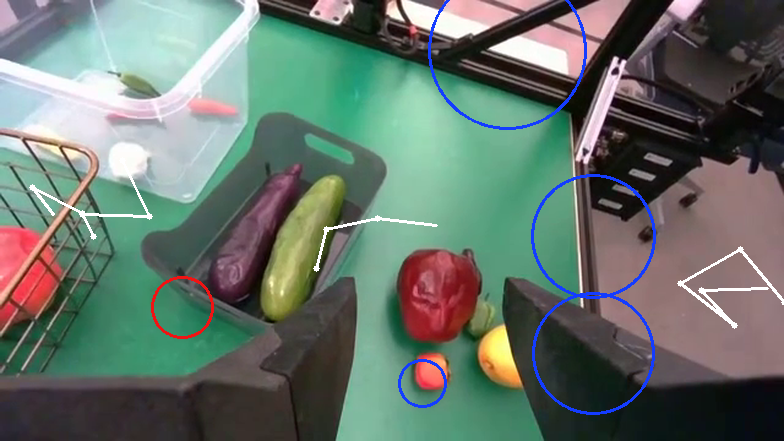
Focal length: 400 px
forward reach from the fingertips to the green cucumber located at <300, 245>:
237 millimetres
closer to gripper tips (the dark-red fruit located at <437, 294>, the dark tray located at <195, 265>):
The dark-red fruit
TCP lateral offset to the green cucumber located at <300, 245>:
97 millimetres left
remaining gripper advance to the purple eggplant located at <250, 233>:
245 millimetres
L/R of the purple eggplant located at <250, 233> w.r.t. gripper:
Left
